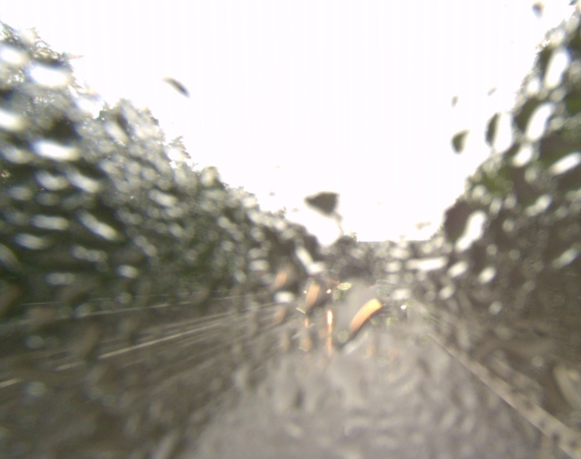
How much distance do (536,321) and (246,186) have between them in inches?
2518

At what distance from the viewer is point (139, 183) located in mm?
40340

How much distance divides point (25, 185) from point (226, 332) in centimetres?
2569

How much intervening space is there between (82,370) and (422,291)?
25894 mm

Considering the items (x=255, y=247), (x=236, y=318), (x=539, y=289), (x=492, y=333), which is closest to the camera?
(x=539, y=289)

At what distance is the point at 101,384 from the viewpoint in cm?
831

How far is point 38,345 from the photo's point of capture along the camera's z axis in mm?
11445

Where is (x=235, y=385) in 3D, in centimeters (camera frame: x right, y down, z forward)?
(-87, 261, 745)

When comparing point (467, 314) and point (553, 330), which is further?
point (467, 314)

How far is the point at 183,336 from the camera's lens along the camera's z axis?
1540cm

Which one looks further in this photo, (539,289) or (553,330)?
(539,289)

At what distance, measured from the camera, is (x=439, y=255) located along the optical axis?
26919 millimetres

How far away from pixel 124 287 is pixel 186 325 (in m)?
17.6

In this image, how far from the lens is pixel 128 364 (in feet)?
34.1

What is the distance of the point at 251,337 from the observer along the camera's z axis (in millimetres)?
14238

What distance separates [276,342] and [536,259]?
7211 millimetres

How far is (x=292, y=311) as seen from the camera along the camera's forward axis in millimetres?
25528

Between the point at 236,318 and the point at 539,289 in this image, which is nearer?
the point at 539,289

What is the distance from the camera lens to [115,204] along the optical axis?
149 feet

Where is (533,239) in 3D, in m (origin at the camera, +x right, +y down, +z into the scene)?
(5.88, 0.21, 10.01)

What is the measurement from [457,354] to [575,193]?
162 inches

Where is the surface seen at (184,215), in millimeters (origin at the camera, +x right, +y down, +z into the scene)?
(-9299, -1013, 44724)

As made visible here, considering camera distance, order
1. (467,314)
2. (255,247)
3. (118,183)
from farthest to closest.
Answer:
(255,247) → (118,183) → (467,314)
